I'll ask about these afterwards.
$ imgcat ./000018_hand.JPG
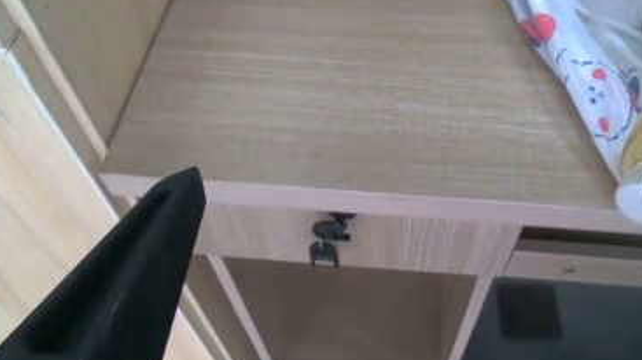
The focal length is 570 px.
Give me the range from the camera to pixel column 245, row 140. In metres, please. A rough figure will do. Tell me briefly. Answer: Maybe 0.43 m.
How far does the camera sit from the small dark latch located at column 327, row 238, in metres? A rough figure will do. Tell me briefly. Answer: Approximately 0.44 m.
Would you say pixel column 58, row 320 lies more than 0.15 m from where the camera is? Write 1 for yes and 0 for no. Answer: 0
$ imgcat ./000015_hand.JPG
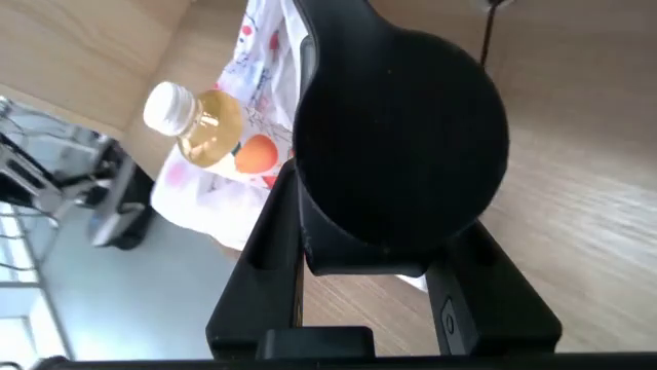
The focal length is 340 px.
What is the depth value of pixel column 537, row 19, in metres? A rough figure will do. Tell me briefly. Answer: 0.31 m, roughly.
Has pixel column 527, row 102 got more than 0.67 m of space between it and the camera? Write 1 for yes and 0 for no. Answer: 0
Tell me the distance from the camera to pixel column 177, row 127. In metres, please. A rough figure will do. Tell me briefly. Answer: Roughly 0.26 m from the viewpoint.
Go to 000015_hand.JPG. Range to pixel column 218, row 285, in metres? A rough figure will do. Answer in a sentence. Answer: Its depth is about 1.37 m.
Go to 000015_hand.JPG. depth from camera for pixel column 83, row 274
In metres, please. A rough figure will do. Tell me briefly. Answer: Close to 1.97 m.
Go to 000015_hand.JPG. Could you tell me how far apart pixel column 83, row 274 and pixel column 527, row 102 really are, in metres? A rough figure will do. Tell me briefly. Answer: Roughly 2.41 m.
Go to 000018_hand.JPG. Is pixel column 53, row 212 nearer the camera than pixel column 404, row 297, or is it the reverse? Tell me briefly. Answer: Closer: pixel column 53, row 212
